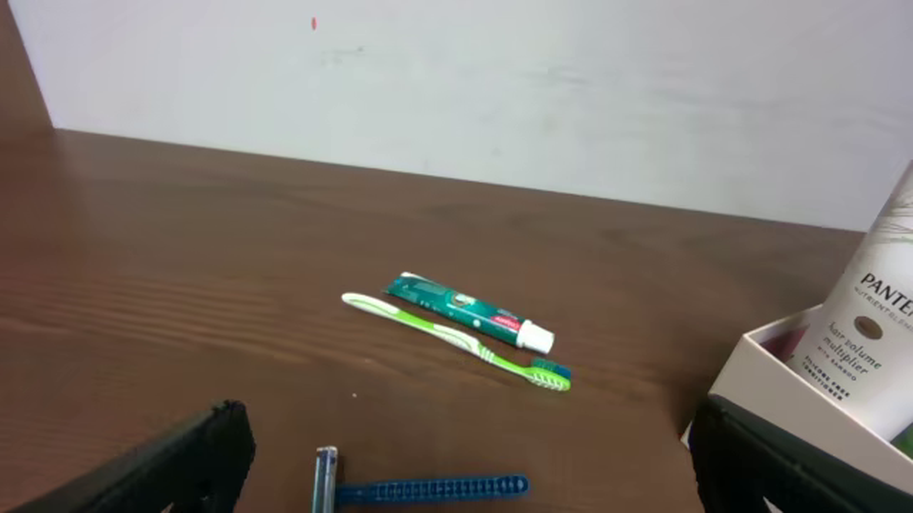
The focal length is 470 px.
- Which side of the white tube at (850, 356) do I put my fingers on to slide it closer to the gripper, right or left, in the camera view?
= right
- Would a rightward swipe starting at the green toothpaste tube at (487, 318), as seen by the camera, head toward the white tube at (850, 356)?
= yes
